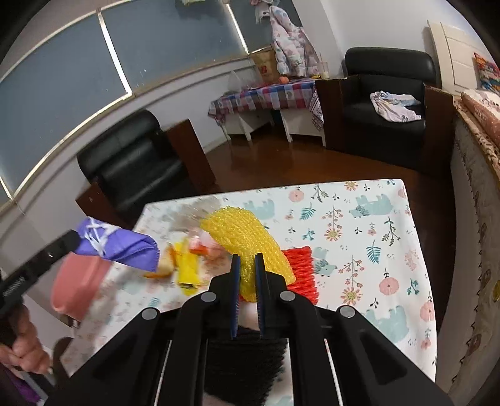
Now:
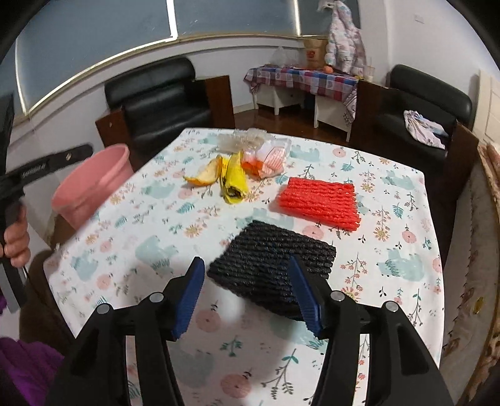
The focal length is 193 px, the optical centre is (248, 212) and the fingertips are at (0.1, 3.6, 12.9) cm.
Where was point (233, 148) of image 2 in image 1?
[186, 225]
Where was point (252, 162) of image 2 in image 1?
[199, 248]
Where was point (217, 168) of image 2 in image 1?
[172, 257]
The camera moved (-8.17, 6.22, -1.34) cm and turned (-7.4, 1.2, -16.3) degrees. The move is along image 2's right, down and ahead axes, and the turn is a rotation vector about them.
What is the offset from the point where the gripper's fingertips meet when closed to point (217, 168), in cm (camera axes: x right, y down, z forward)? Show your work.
Same point in image 1: (172, 257)
Lens distortion: too large to triangulate
Depth ≈ 28.0 cm
Right of the camera ≈ -4.6 cm
Down from the camera ≈ -6.5 cm
From the fingertips = (right, down, depth) − fingertips = (-4.6, -6.5, 28.0) − (0.1, 3.6, 12.9) = (-4.7, -10.1, 15.1) cm
Is that point where the fingertips would close? no
